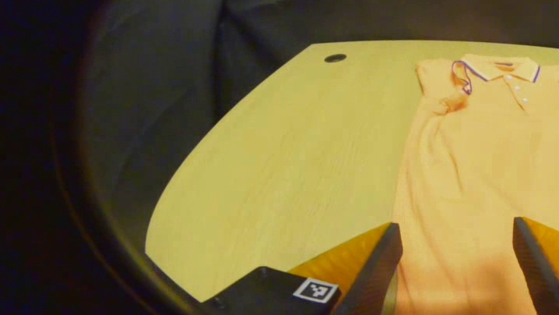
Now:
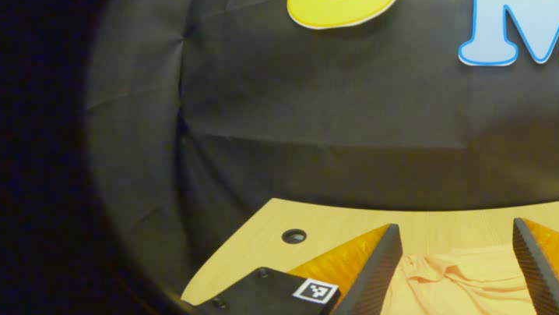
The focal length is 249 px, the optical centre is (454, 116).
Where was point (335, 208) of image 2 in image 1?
[370, 43]
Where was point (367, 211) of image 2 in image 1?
[395, 41]
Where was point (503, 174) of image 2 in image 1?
[505, 15]
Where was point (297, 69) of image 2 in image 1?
out of view
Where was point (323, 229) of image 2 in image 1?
[362, 53]
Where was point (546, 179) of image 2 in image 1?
[538, 26]
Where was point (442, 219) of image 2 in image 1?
[457, 45]
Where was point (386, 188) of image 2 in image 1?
[414, 22]
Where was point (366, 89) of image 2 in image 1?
out of view
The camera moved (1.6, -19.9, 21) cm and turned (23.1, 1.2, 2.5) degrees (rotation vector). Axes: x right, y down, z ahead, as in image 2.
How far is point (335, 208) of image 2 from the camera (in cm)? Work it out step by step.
Match in image 1: (370, 43)
Lens distortion: too large to triangulate
Depth by eye ≈ 51.1 cm
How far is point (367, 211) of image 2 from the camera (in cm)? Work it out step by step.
Match in image 1: (395, 41)
Lens distortion: too large to triangulate
Depth by eye ≈ 51.6 cm
